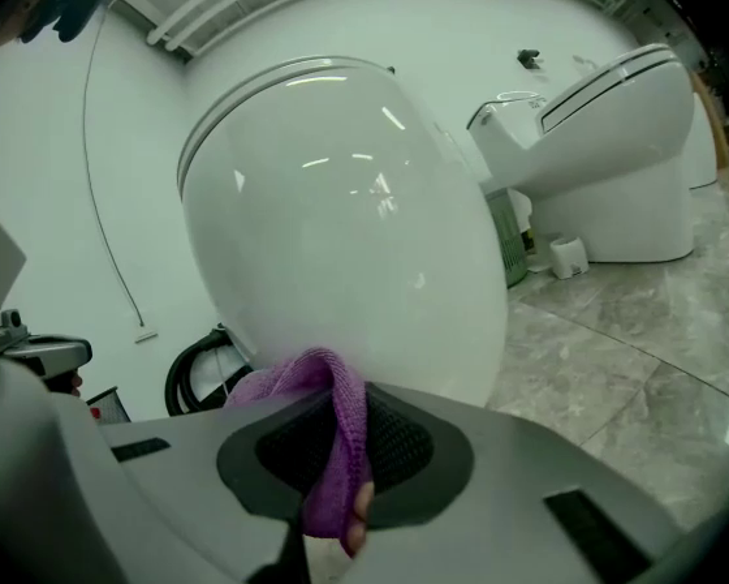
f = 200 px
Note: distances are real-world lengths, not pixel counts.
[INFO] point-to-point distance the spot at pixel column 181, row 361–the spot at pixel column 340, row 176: 28.8 inches
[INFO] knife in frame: no
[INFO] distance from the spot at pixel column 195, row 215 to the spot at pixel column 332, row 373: 6.4 inches
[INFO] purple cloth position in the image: column 348, row 441
